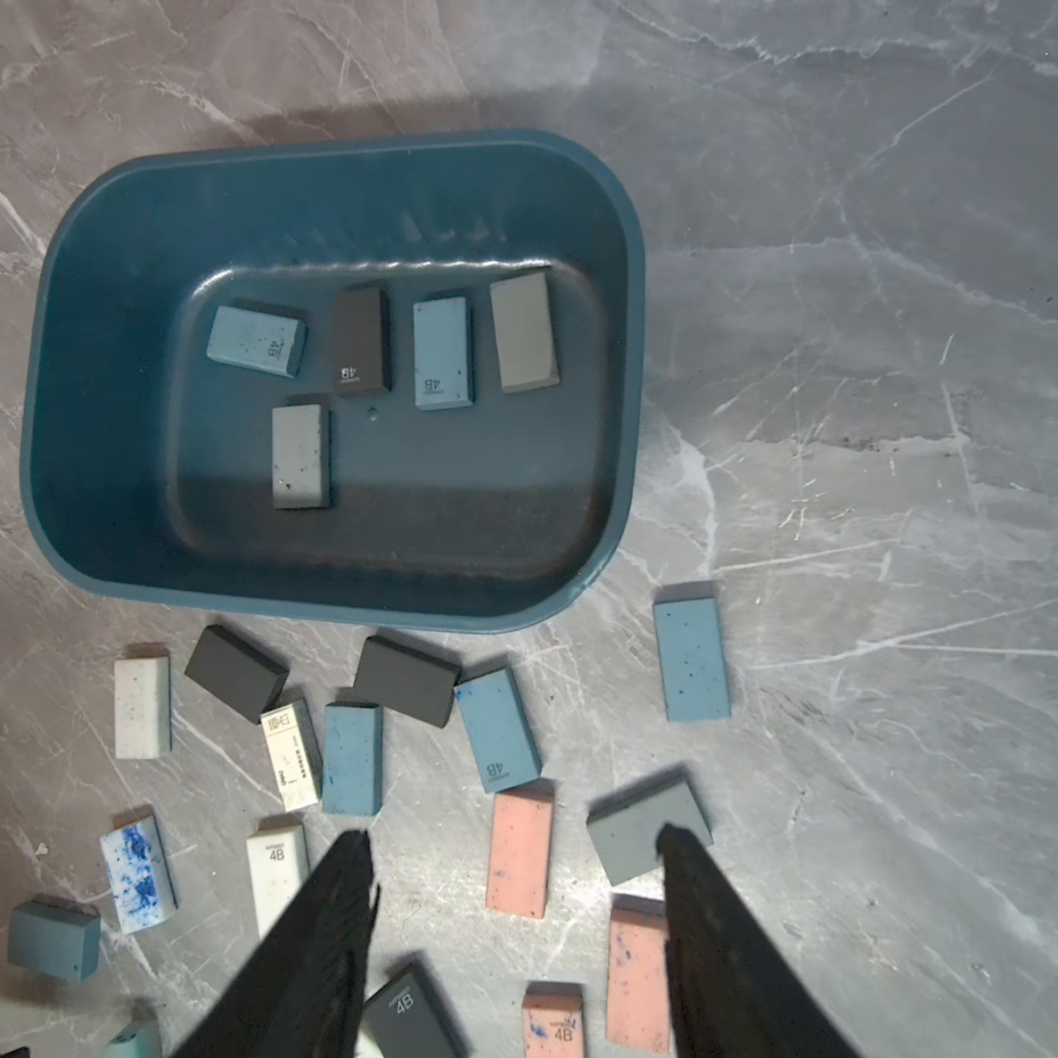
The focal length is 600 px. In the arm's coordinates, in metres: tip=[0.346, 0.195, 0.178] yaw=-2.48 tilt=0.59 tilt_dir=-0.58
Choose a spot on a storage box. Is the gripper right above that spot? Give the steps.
Storage box: pixel (51, 389)
Where the gripper would land: (603, 687)
Error right in the image ≈ -0.220 m
Error up in the image ≈ 0.114 m
Image right, in the arm's axes = (cos(yaw), sin(yaw)) = (cos(-2.48), sin(-2.48)) = (-0.789, -0.614)
Image up, in the arm's axes = (-sin(yaw), cos(yaw)) = (0.614, -0.789)
Move = error right * image right + error up * image up = -0.220 * (-0.789, -0.614) + 0.114 * (0.614, -0.789) = (0.244, 0.045) m
New position = tip + move = (0.346, 0.195) + (0.244, 0.045) = (0.590, 0.240) m
Length of the move = sqrt(0.244^2 + 0.045^2) = 0.248 m
Lined up (within 0.02 m)? 0.248 >= 0.02, so no
